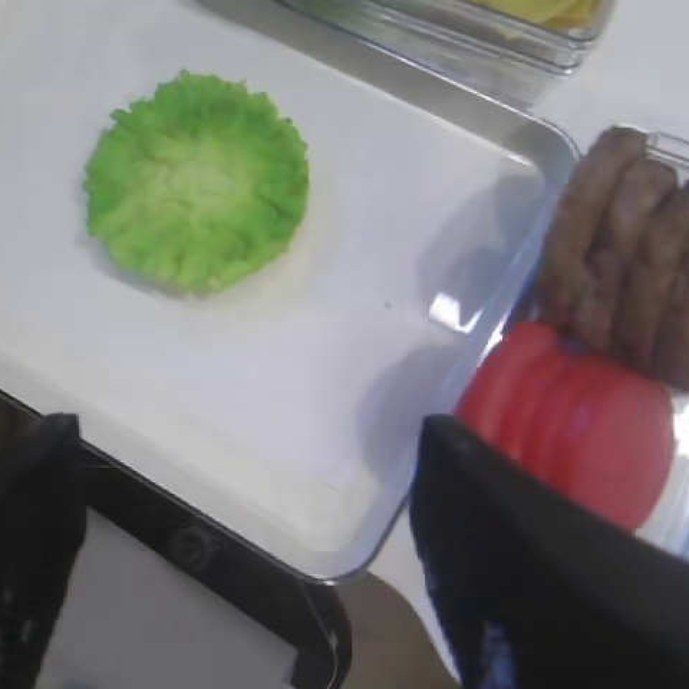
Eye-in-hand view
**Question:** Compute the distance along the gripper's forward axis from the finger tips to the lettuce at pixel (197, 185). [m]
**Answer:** 0.265

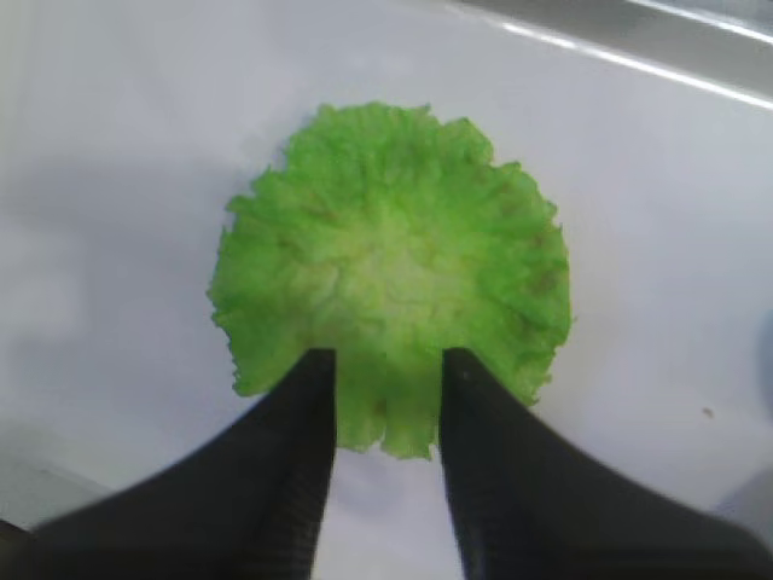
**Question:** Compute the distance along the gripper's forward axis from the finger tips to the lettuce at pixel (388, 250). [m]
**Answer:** 0.080

